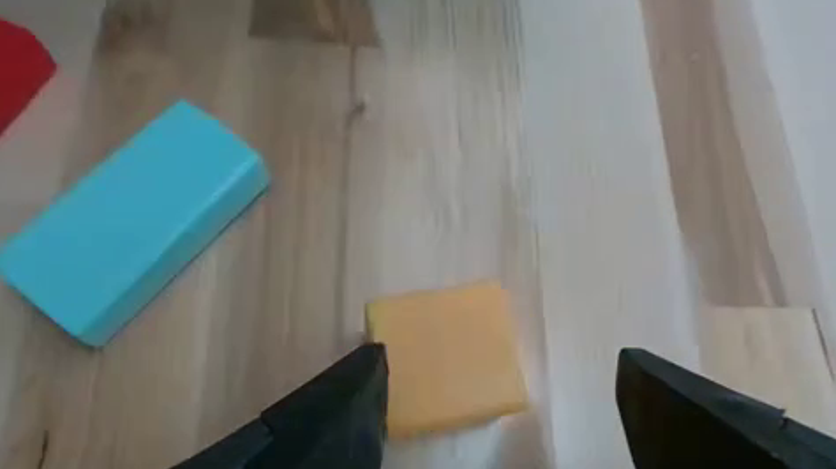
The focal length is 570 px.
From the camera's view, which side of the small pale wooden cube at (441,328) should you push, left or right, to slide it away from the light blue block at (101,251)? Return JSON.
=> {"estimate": "left"}
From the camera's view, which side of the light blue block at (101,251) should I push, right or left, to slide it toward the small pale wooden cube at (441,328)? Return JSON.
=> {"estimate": "left"}
